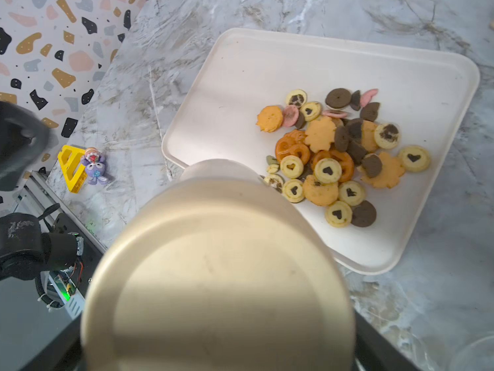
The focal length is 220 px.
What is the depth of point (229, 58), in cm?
42.0
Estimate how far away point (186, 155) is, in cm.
39.8
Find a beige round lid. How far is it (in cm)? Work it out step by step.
Location: (217, 289)
Edges: (93, 275), (340, 275)
Size in the image = 340 - 93 = 247 px
True size ~ 6.9 cm
Distance = focal length * true size / size in the image = 220 * 6.9 / 247 = 6.1 cm
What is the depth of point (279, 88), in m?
0.358
